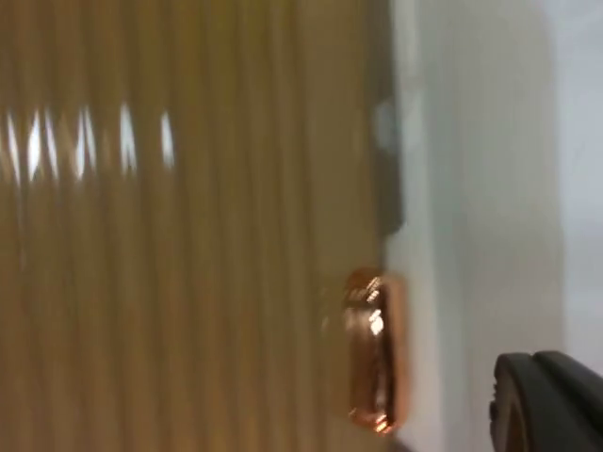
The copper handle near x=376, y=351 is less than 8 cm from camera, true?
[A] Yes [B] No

[B] No

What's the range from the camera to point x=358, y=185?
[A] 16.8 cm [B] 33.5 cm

[A] 16.8 cm

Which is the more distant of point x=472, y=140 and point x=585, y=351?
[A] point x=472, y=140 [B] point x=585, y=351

[B] point x=585, y=351

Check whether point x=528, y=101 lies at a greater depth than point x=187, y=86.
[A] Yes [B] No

[A] Yes

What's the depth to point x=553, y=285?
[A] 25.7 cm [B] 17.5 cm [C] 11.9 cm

[A] 25.7 cm

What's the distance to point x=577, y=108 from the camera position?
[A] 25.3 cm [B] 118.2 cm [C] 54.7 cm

[A] 25.3 cm

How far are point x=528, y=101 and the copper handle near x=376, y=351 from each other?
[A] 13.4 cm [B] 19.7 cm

[A] 13.4 cm

